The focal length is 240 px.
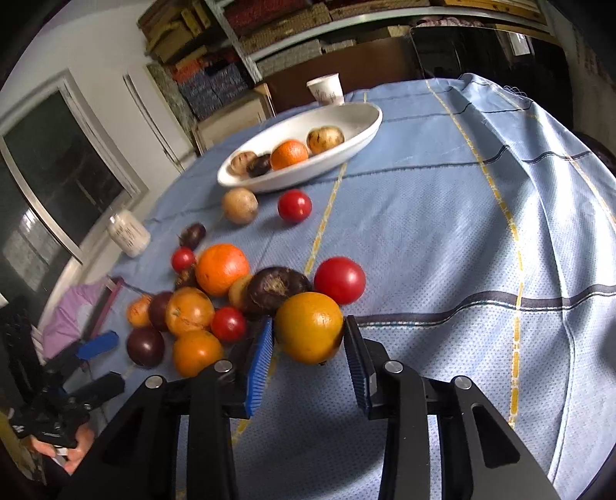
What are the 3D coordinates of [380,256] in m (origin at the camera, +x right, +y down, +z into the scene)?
(0.050, -0.004, 0.165)

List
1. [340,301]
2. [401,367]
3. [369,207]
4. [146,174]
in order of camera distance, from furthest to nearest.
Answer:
1. [146,174]
2. [369,207]
3. [340,301]
4. [401,367]

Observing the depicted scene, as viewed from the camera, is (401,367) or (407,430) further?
(401,367)

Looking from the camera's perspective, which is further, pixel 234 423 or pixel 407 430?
pixel 234 423

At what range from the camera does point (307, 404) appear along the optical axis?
0.374 ft

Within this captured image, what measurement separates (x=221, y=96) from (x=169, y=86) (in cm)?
45.3

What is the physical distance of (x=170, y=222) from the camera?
397 millimetres

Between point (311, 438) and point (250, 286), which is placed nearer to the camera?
point (311, 438)

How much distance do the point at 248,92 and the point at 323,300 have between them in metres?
1.63

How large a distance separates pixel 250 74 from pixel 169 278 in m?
1.42

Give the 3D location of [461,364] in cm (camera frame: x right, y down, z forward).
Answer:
(7.3, 4.9, 8.8)

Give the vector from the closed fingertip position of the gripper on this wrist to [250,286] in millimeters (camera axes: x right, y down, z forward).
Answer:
(-40, -21, 23)

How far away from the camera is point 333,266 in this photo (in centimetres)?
14.1

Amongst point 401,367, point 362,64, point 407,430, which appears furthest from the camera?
point 362,64

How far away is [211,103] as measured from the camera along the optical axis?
1.30 meters

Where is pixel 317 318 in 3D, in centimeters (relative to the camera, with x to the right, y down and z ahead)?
(0.4, 2.7, 11.0)

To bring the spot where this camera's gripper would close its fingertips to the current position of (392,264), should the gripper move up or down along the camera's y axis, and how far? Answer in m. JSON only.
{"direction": "up", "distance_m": 0.035}

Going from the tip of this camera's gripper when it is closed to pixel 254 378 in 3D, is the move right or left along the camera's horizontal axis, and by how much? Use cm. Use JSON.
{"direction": "left", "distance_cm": 2.1}

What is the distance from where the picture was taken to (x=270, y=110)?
3.819 ft

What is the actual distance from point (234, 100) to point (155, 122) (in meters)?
0.57

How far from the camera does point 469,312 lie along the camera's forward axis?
102 mm

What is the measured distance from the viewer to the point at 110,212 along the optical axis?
3.410 ft

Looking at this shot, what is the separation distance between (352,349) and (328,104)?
0.50 meters

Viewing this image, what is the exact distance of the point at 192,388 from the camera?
6.4cm

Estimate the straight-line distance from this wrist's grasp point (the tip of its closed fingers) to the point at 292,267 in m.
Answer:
0.07

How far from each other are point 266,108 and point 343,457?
1.49 meters

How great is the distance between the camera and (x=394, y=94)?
0.41 meters
